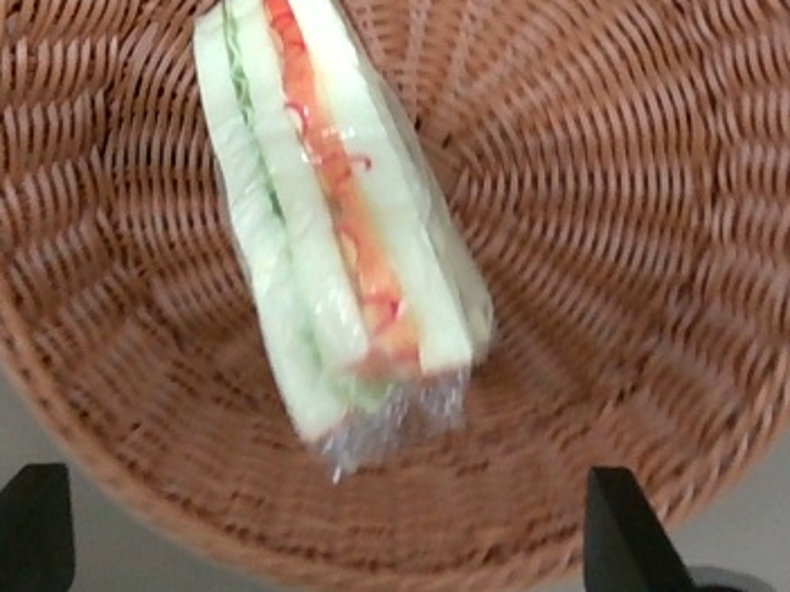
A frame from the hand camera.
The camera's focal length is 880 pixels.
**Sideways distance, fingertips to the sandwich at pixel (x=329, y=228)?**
left 0.6 cm

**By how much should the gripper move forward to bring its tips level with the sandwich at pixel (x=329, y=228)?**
6.8 cm

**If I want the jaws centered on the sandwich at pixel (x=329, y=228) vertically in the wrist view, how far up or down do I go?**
up 3.5 cm

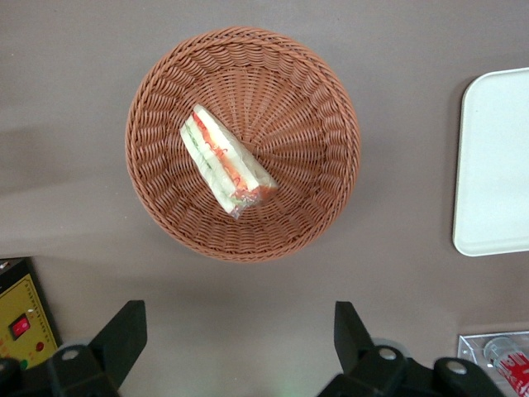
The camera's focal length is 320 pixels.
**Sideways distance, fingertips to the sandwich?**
left 3.4 cm

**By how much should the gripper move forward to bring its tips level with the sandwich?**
20.6 cm

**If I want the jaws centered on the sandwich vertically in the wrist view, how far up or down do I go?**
up 6.5 cm

